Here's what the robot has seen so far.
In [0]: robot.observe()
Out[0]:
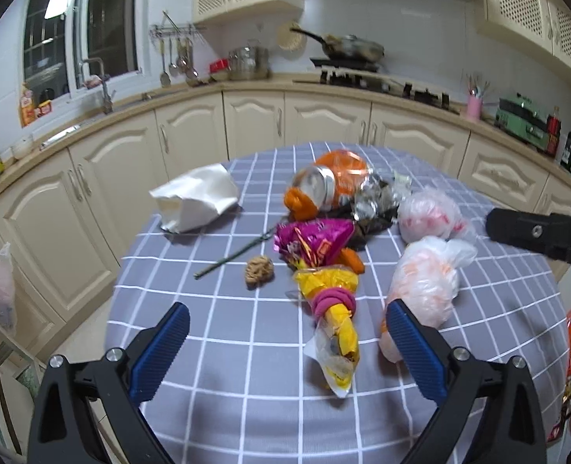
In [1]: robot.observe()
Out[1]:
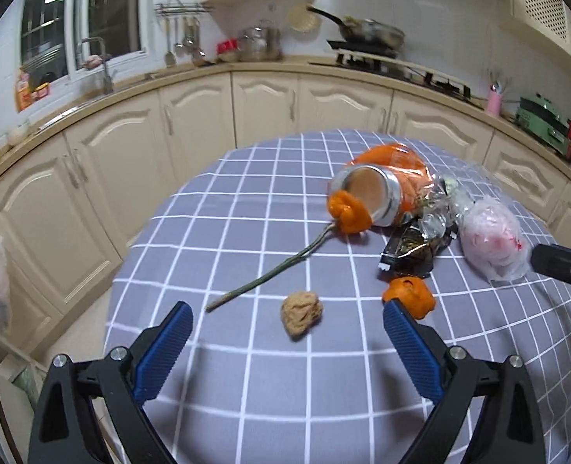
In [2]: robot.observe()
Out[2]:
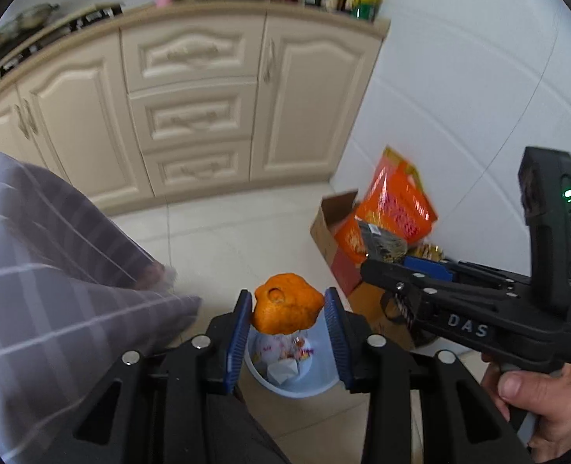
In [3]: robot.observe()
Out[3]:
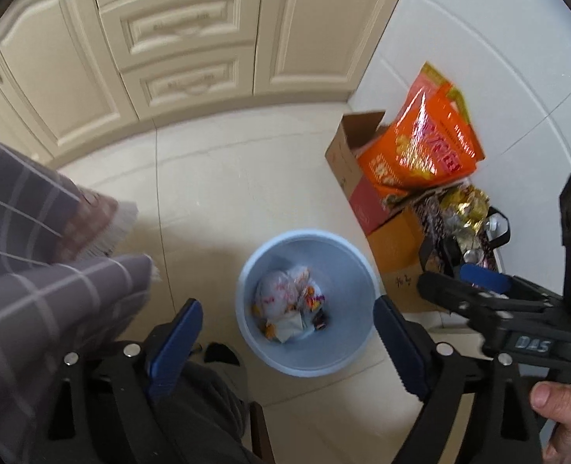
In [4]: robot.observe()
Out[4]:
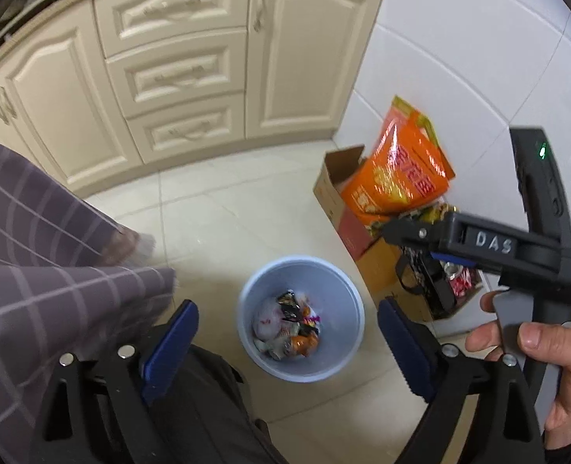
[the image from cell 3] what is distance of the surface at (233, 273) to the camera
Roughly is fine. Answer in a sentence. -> Its depth is about 25 in.
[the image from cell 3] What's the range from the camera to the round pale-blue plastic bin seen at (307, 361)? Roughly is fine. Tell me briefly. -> Looks like 15 in.
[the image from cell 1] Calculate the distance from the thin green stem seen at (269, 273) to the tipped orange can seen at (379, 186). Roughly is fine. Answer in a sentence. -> It's about 4 in.
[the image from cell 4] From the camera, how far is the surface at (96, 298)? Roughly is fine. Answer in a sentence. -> It's roughly 4 in from the lens.
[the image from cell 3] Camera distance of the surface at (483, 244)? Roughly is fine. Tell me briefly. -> Estimated at 17 in.
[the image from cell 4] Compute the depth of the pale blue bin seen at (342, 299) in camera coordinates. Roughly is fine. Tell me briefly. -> 20 in or so.
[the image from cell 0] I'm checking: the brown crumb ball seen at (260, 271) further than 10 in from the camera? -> No
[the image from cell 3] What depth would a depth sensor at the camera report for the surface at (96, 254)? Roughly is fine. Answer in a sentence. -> I'd estimate 8 in.
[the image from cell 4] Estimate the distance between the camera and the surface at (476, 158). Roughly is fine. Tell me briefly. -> Estimated at 17 in.
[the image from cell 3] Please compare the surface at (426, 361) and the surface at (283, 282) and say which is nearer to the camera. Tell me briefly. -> Going with the surface at (426, 361).
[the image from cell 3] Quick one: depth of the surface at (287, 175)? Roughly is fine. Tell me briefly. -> Depth: 30 in.
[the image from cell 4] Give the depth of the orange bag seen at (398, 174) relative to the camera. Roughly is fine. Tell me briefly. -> 24 in or so.
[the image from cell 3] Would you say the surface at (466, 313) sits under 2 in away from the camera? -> No
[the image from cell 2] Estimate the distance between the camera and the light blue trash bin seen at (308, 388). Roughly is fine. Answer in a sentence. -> It's about 18 in away.
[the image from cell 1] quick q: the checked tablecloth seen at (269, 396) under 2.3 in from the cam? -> No
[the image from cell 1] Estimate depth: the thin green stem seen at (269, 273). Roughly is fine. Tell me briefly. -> 7 in.
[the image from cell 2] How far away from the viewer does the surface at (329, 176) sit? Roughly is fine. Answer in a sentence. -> It's roughly 45 in from the lens.
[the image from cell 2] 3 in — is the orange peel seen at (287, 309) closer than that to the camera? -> No
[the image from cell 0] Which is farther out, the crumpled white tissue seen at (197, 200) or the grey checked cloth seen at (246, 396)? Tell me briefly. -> Probably the crumpled white tissue.
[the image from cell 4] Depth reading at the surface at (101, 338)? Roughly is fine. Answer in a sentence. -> It's 5 in away.
